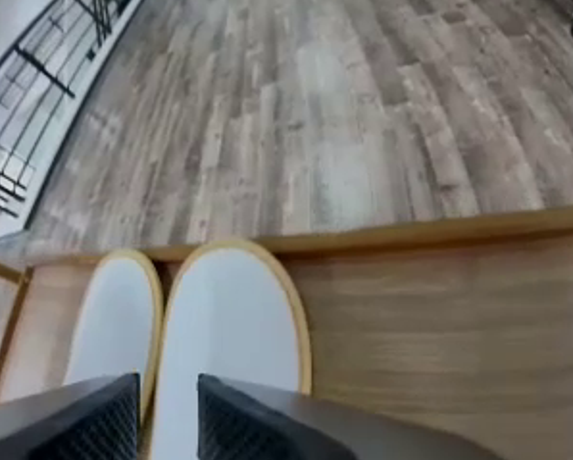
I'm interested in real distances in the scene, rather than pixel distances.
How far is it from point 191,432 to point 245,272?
10.9 centimetres

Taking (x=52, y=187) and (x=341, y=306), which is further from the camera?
(x=52, y=187)

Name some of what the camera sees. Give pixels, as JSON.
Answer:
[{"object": "wooden table", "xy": [495, 314]}]

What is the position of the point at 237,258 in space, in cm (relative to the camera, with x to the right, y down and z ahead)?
(-3.2, 1.9, 19.5)

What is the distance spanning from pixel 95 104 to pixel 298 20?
212.9cm

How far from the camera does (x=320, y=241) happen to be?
0.608 feet

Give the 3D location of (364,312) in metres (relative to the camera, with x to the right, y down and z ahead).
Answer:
(0.044, 0.045, 0.168)

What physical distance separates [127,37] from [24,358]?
4.152m

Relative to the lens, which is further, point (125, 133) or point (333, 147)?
point (125, 133)

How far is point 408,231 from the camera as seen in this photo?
171 millimetres

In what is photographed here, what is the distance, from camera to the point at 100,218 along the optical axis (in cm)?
143.6

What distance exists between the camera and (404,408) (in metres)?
0.140

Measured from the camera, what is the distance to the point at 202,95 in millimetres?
1584

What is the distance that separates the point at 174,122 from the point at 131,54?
6.052 feet

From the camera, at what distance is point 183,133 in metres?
1.482

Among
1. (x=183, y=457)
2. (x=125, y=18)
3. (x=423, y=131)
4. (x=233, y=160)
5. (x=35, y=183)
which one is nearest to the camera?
(x=183, y=457)

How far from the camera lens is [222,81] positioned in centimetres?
156.6

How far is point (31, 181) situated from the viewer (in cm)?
202.2
